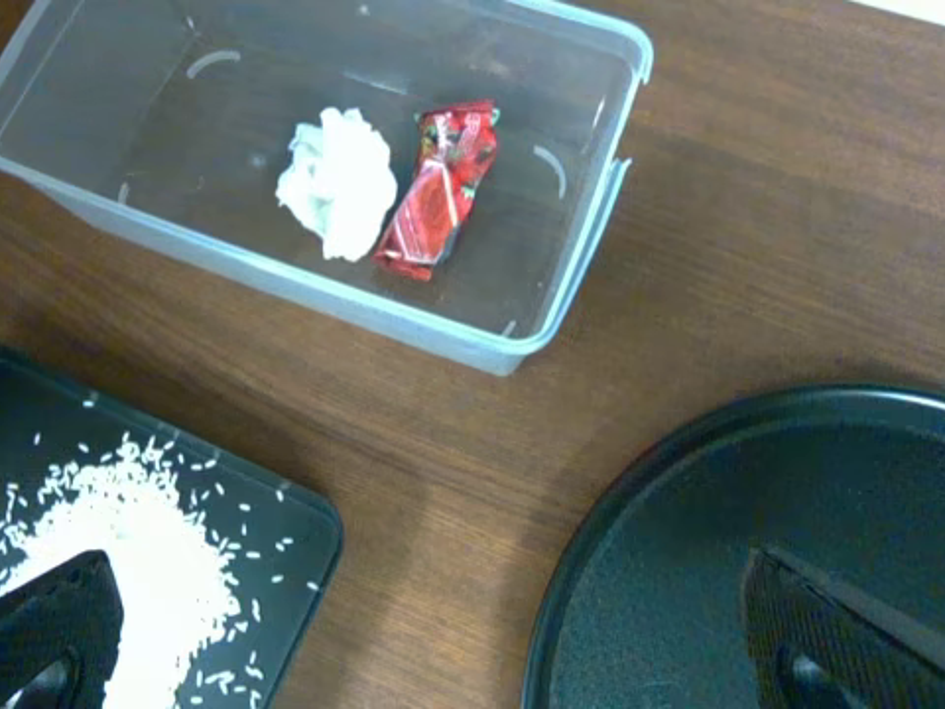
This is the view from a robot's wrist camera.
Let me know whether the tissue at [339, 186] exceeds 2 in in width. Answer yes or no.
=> Yes.
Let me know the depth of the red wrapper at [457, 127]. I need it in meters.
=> 0.394 m.
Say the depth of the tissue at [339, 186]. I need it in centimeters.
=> 37.3 cm.
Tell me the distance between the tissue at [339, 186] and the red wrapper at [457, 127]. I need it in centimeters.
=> 8.4 cm.
